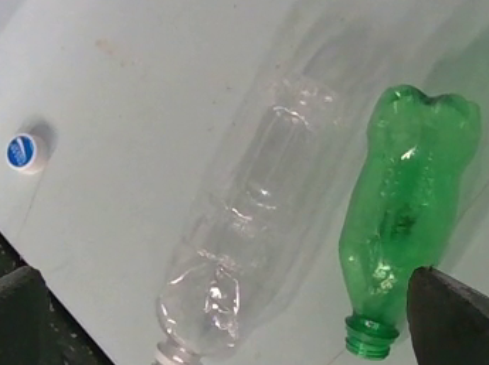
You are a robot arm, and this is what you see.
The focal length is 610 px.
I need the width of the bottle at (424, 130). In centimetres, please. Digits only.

6

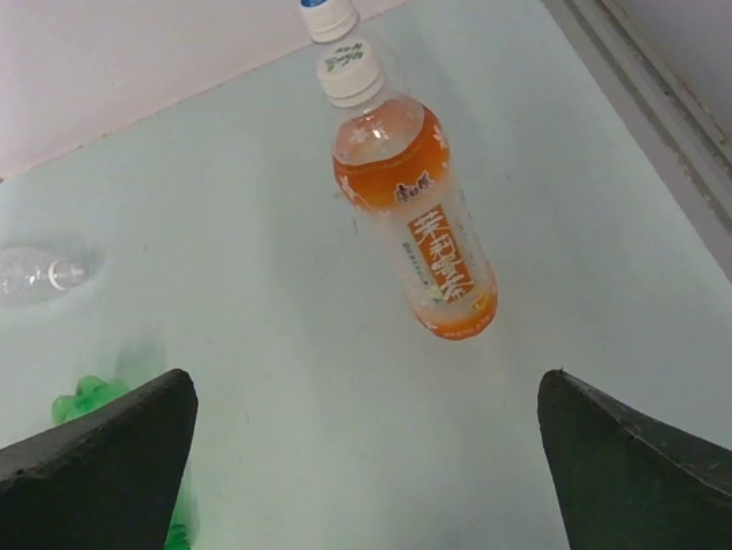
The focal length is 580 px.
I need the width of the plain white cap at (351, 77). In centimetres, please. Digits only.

3

